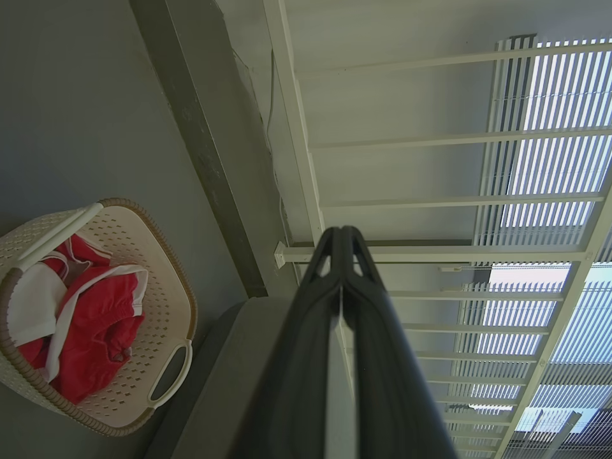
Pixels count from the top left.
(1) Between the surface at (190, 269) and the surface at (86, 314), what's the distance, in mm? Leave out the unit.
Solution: 346
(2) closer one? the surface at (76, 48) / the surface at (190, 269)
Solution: surface at (76, 48)
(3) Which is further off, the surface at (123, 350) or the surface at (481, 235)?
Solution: surface at (481, 235)
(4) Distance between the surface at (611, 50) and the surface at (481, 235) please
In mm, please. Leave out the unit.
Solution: 607
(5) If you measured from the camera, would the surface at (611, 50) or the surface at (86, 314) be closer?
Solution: surface at (86, 314)
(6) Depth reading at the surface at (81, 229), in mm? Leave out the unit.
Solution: 477
